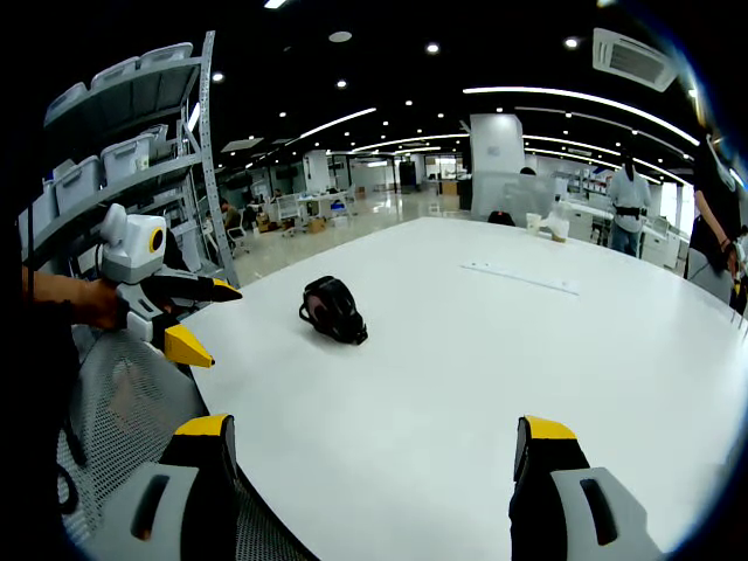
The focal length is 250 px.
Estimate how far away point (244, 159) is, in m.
4.683
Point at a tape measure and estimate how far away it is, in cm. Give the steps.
Position in the image: (333, 309)
Opposite edges: (315, 281), (342, 343)
Size in pixels = √((342 − 315)² + (343 − 281)²) = 68 px
Physical size ≈ 9.8 cm
Distance = focal length × physical size / size in pixels = 250 × 9.8 / 68 = 36.0 cm
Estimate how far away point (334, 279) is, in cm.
35.0
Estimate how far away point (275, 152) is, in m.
4.807
